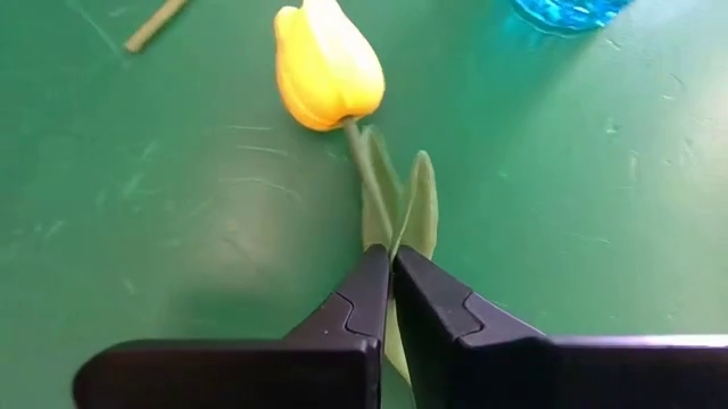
- Say the depth of the spot at pixel (580, 303). Answer in inches.
- Approximately 5.9 inches
- Which is nearer in depth, the yellow tulip at (328, 68) or the spot at pixel (407, 67)?
- The yellow tulip at (328, 68)
- What distance separates the spot at pixel (615, 32) from the camera? Answer in inches.
- Approximately 6.7 inches
- What distance is the spot at pixel (519, 308) from the camera at? Answer in inches.
- Approximately 5.8 inches
- From the camera, how far is the spot at pixel (229, 193)? Answer in inches.
- Approximately 5.4 inches
- Please report the distance between the lens and the spot at pixel (474, 175). Answer in inches.
- Approximately 6.1 inches
- quick q: the spot at pixel (124, 163) under 7.1 inches from the cam? (Y/N)
- Y
- Distance of the spot at pixel (615, 32) relative to the yellow tulip at (328, 68)? Answer in inches.
- Approximately 5.7 inches
